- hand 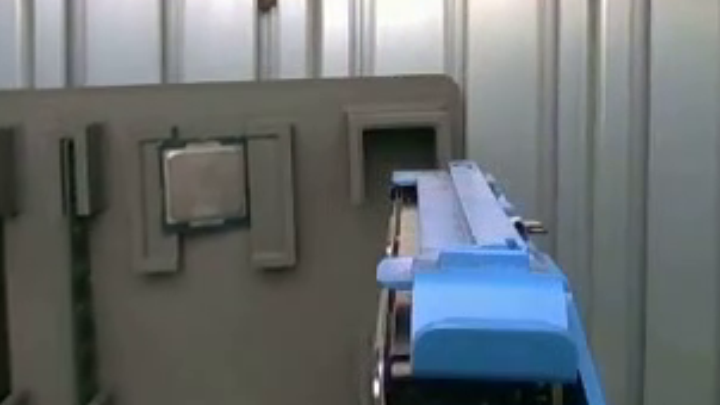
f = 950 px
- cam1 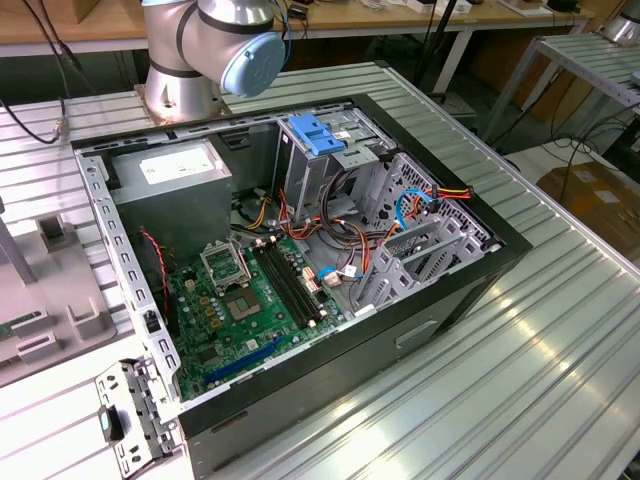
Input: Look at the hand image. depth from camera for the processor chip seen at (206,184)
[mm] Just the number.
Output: 381
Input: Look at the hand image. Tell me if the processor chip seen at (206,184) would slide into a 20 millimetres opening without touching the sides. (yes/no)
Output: No
